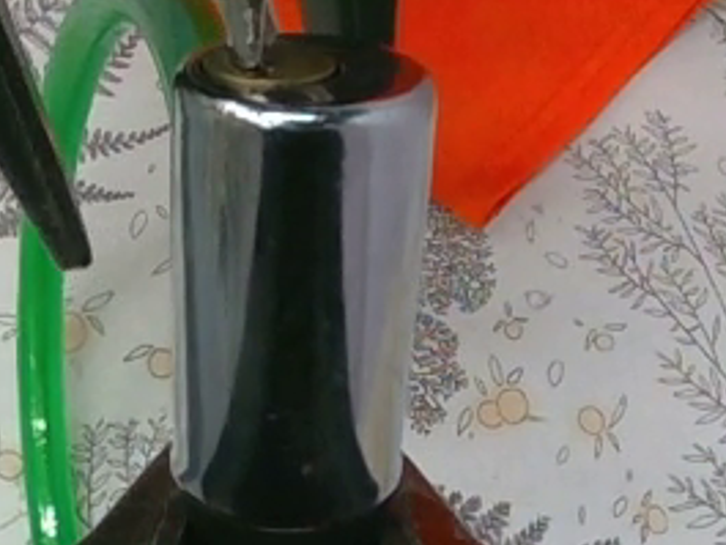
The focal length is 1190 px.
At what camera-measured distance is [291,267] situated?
0.310 feet

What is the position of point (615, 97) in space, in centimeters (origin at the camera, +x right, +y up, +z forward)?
(8.5, 5.9, 41.1)

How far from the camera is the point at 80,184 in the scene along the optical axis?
36.4cm

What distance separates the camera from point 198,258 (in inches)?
3.82

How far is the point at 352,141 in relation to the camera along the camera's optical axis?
0.090 metres

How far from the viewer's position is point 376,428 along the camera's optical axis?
106 mm

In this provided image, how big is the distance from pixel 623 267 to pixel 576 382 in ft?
0.145

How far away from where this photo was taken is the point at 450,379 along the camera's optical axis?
13.95 inches

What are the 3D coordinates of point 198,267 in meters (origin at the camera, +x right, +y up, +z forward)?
(-0.014, 0.000, 0.098)

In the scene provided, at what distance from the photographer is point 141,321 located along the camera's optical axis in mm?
347

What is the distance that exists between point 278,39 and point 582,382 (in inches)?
10.88

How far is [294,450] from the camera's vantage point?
10.2 centimetres

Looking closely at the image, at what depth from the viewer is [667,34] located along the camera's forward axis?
41.8 cm

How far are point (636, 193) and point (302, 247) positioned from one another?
0.317 meters

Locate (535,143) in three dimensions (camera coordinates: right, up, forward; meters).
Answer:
(0.055, 0.041, 0.390)
